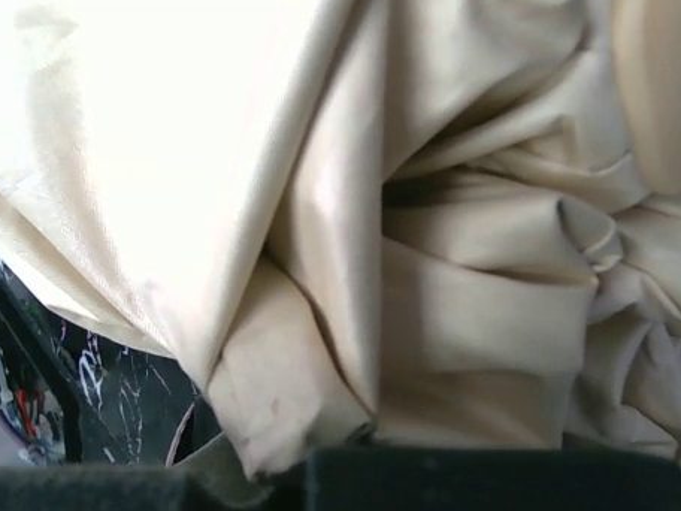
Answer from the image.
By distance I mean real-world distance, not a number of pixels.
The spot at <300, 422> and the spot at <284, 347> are 0.8 centimeters apart.
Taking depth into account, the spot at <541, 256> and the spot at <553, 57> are 2.0 centimeters apart.
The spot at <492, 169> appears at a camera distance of 7.1 centimeters.
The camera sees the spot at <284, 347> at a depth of 6.8 centimeters.
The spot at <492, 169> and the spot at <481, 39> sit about 1.5 centimeters from each other.
